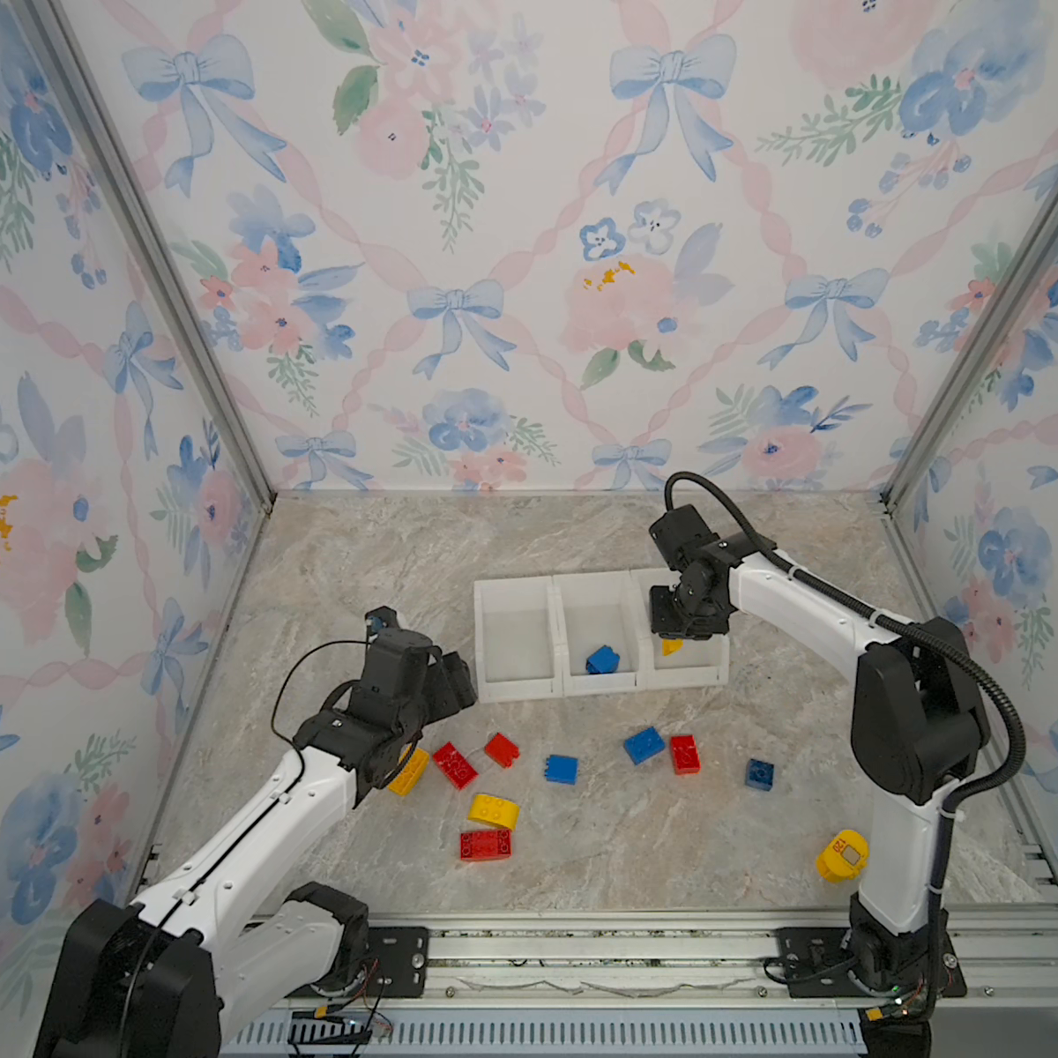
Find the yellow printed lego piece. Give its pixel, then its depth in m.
(843, 860), 0.801 m
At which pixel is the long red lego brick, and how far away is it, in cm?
(457, 767), 88.9 cm
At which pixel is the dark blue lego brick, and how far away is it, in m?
(760, 775), 0.882 m
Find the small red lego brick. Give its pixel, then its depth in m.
(498, 747), 0.917 m
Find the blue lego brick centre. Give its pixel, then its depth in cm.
(558, 769), 90.7 cm
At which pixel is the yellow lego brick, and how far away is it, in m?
(504, 812), 0.853 m
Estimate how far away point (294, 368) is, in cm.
106.4
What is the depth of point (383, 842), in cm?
84.4
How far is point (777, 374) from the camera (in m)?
1.071
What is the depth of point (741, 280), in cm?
95.6
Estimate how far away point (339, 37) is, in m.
0.739
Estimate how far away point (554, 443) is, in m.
1.181
